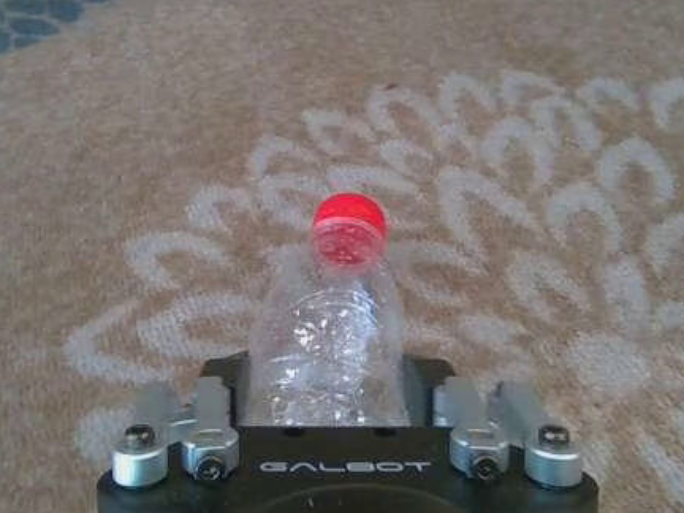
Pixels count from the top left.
please estimate depth for the spot at (68, 417) -> 27.9 centimetres
Give the depth of the spot at (70, 437) relative to the camera. -> 27.2 centimetres
Distance from the spot at (68, 417) to the spot at (70, 437)? -> 1.1 centimetres
What is the distance between the camera and the spot at (499, 320)? -> 31.5 centimetres
Find the distance between the spot at (605, 290) and the spot at (499, 320). -> 5.8 centimetres
What's the distance from my viewpoint to the spot at (683, 345)? -> 30.3 centimetres
Need depth of the spot at (103, 433) from the camera. -> 27.3 centimetres
